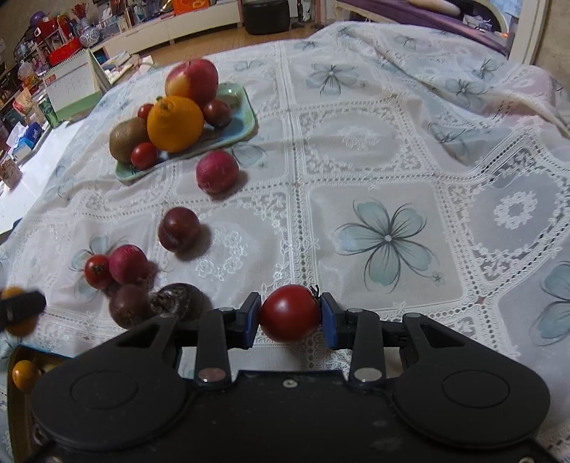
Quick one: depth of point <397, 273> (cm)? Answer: 18.3 centimetres
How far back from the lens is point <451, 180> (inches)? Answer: 9.0 inches
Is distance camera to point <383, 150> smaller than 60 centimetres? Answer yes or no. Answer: Yes
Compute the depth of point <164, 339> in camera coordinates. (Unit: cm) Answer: 7.0 centimetres
